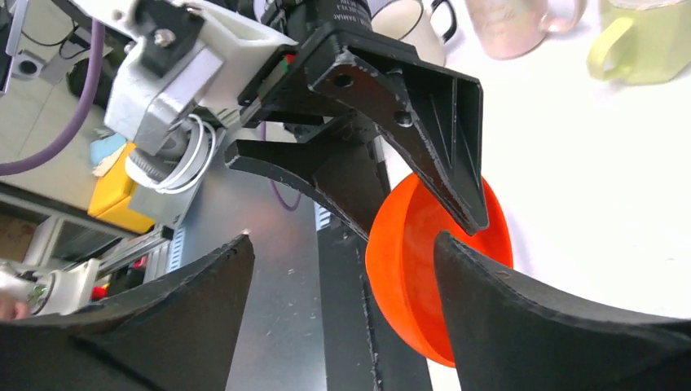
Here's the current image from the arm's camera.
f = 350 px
the white mug at (402, 20) side relative to gripper (left/right) = right
fingertips to the orange bowl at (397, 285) = 1.7 inches
gripper lateral delta to the tan mug at (514, 24) = right 7.8 inches
sideways move to the yellow-green mug at (639, 54) = right 10.5 inches
fingertips to the yellow-green mug at (639, 54) along approach axis = 8.7 inches
